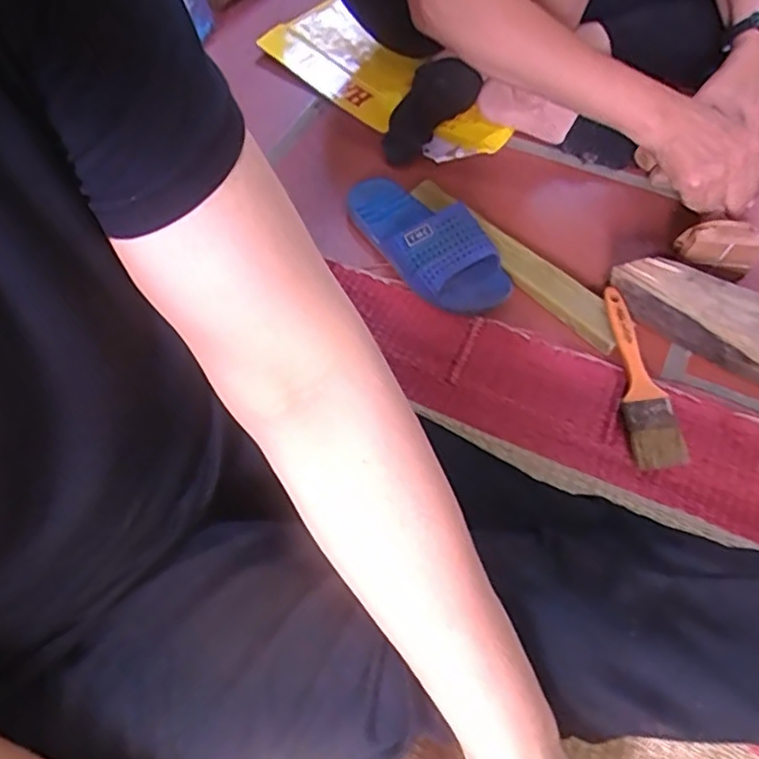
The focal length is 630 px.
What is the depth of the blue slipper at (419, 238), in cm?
68.0
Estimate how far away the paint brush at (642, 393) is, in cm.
59.6
